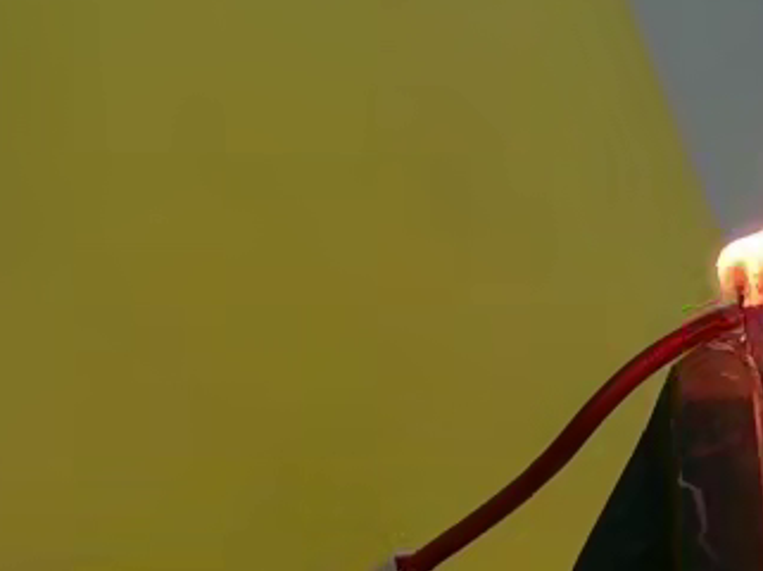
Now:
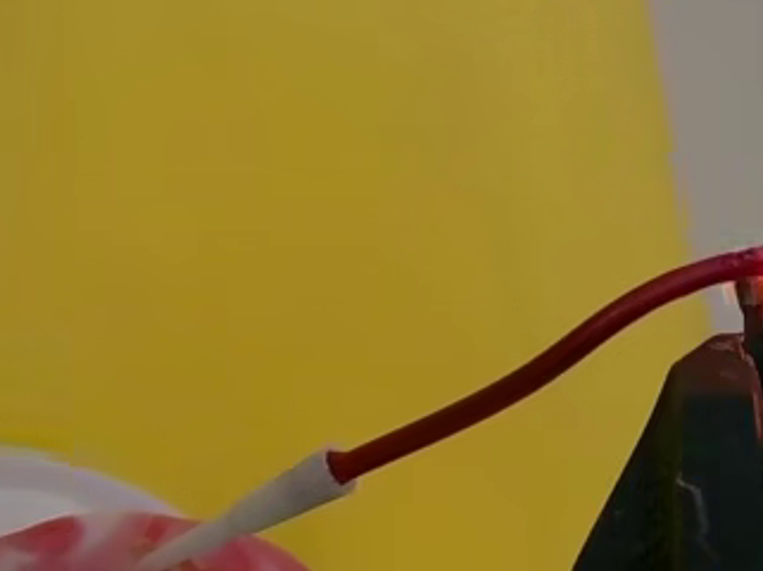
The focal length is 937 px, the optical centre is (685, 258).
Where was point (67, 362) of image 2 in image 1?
[178, 498]
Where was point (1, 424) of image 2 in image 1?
[135, 564]
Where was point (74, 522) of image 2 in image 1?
out of view
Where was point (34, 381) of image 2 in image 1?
[154, 521]
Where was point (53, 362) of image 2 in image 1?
[167, 501]
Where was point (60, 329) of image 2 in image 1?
[167, 470]
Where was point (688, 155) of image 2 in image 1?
[707, 167]
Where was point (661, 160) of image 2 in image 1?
[682, 179]
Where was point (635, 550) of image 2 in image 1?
on the gripper
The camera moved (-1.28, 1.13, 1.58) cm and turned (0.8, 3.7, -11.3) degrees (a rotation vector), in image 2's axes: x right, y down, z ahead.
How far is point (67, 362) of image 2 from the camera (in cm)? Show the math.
In image 1: (178, 498)
Lens distortion: too large to triangulate
Depth ≈ 17.8 cm
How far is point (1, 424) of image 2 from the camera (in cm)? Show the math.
In image 1: (135, 564)
Lens distortion: too large to triangulate
Depth ≈ 16.4 cm
